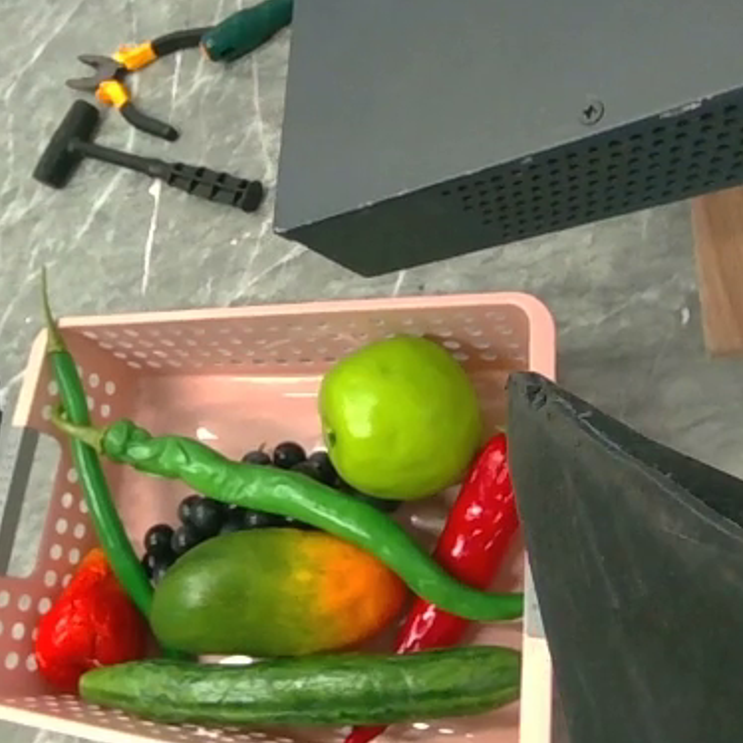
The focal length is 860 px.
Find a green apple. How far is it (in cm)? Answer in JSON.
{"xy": [400, 398], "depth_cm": 39.6}
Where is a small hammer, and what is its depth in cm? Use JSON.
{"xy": [72, 148], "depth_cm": 67.3}
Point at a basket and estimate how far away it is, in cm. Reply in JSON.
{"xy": [211, 372], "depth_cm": 53.4}
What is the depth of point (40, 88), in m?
0.747
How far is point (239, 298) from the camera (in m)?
0.561
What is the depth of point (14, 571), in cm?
47.1
